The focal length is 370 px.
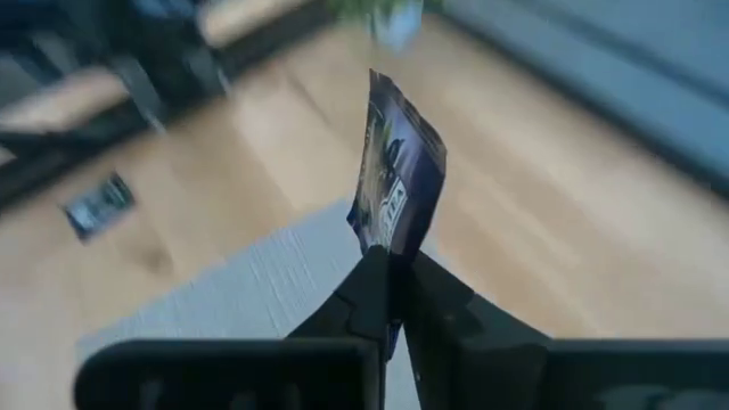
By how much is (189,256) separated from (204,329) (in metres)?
0.083

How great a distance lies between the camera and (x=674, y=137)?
380mm

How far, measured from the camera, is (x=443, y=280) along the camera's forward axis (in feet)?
0.263

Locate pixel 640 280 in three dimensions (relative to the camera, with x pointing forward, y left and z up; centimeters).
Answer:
(32.2, -24.5, -6.7)

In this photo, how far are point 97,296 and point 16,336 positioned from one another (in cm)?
8.5

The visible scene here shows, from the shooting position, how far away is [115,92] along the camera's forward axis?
1.634 feet

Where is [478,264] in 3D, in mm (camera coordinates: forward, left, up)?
(347, -108, -57)

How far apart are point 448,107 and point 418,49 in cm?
11.0

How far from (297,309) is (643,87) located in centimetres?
45.0

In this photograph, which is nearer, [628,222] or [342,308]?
[342,308]

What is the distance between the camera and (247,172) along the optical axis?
432 millimetres

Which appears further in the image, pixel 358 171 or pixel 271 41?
pixel 271 41

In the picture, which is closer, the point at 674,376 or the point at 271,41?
the point at 674,376

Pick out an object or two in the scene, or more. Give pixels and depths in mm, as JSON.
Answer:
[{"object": "dark purple tea sachet", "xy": [396, 171], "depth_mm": 100}]

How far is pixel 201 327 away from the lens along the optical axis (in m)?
0.351

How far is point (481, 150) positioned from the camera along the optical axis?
40.5cm

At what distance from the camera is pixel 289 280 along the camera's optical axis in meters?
0.362

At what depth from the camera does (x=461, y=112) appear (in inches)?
17.09
